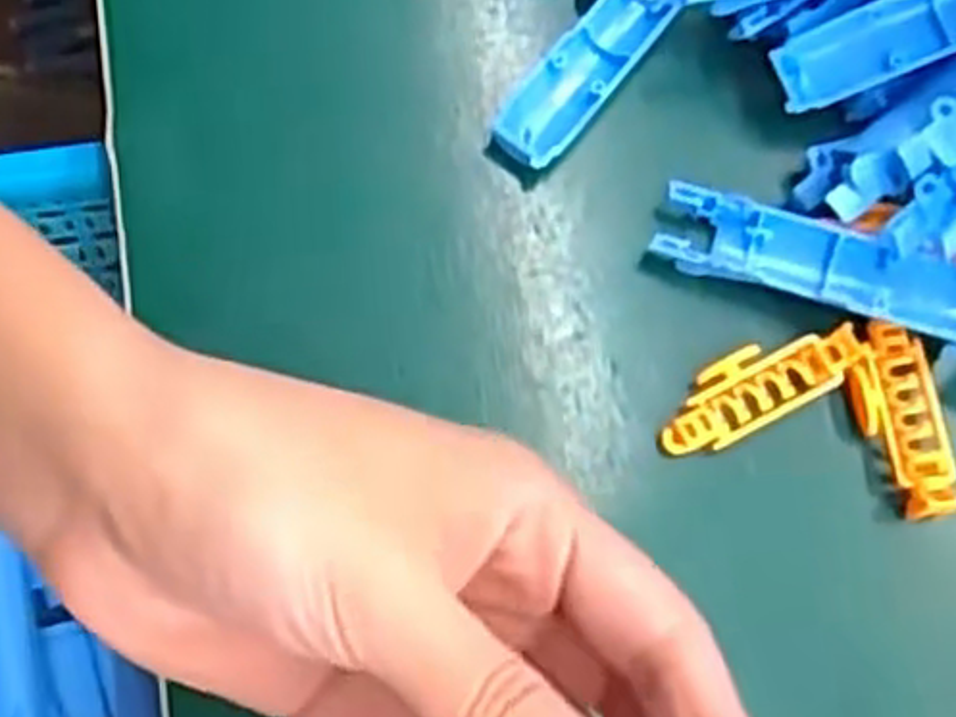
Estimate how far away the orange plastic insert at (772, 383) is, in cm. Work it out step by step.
Edge pixels: (657, 440), (856, 333)
Actual span ≈ 5.2 cm
Span in the image = √((856 - 657)² + (440 - 333)²) = 226 px
Focal length ≈ 1280 px
Distance from the camera = focal length × actual span / span in the image = 1280 × 5.2 / 226 = 29.5 cm
